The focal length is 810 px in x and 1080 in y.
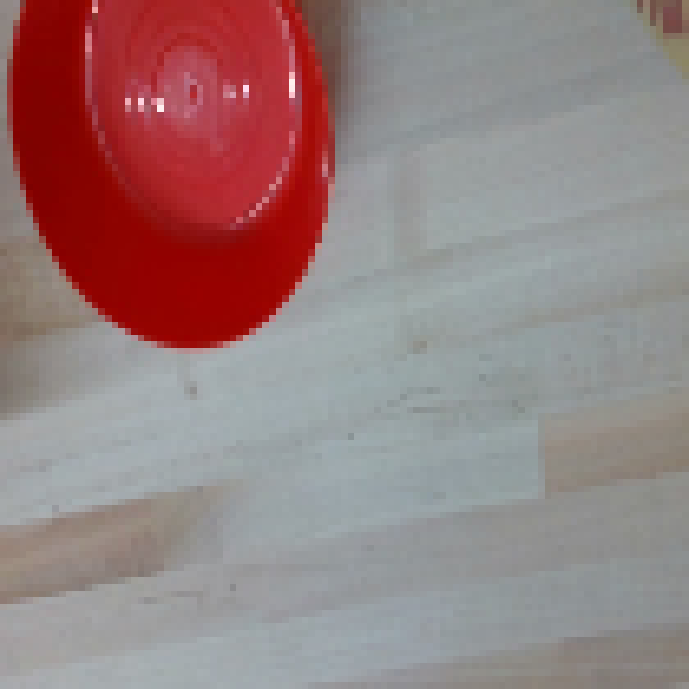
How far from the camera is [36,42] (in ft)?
1.087

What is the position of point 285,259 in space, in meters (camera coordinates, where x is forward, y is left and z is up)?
(0.344, 0.025, 0.027)

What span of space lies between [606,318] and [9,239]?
0.278 meters

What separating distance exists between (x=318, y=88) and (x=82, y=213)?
11.2cm

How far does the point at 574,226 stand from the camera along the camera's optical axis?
1.192ft

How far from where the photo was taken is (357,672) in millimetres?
456

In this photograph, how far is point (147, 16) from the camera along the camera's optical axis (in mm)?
345

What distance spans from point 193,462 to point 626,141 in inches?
9.30

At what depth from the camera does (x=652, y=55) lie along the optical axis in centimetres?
33.7

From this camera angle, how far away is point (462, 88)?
0.345 meters

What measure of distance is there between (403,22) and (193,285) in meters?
0.123

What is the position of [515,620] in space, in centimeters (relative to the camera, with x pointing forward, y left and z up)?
(44.1, -9.3, -11.2)

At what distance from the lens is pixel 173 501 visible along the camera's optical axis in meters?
0.422

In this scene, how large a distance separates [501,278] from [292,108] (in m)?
0.112

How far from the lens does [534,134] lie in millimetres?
350

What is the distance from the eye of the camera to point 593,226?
363mm

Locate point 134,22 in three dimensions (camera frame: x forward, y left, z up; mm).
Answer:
(346, 88, 102)

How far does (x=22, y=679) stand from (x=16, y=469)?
106 millimetres
